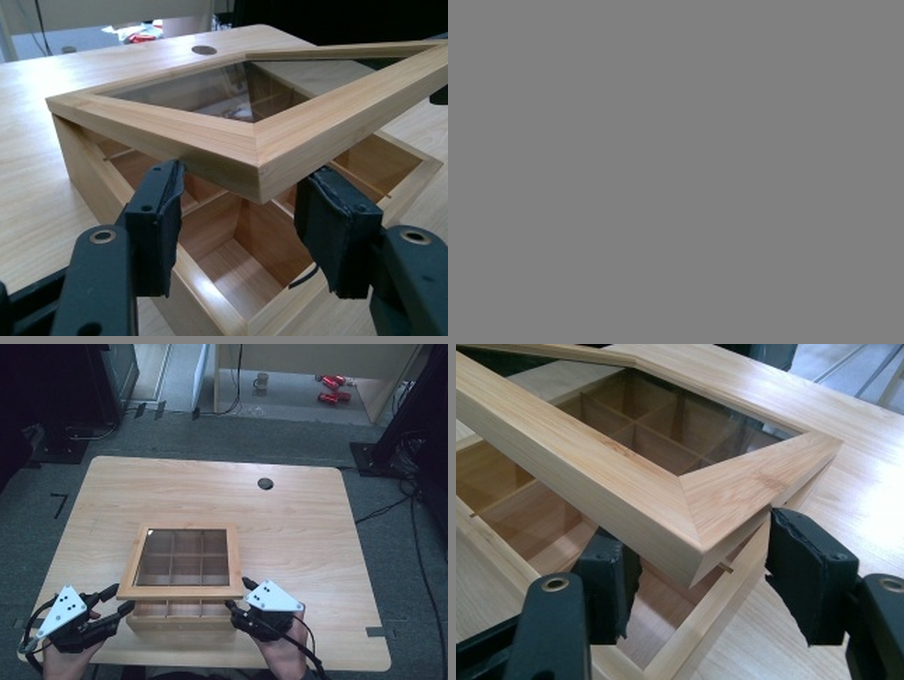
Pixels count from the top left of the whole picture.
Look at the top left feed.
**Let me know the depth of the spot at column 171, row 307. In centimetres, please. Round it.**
18 cm.

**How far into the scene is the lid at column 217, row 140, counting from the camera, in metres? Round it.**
0.10 m.

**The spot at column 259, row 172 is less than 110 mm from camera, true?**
Yep.

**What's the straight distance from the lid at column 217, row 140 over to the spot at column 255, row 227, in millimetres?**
139 mm.

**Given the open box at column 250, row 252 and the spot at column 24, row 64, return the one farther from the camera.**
The spot at column 24, row 64.

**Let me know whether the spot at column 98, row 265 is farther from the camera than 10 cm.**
Nope.

